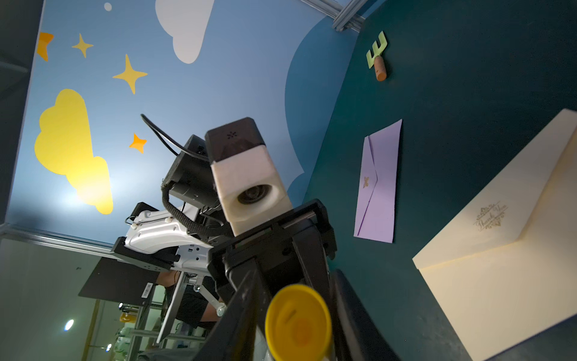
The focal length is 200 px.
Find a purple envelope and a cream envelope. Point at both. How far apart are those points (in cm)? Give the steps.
Purple envelope: pixel (377, 183), depth ~ 40.7 cm
Cream envelope: pixel (503, 291), depth ~ 19.5 cm
Offset across the image ~ 8.8 cm
Depth offset = 40.7 - 19.5 = 21.2 cm
Distance = sqrt(offset across the image**2 + depth offset**2) = sqrt(8.8**2 + 21.2**2) = 23.0 cm
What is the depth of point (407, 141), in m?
0.365
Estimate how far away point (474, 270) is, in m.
0.221
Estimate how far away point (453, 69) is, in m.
0.318
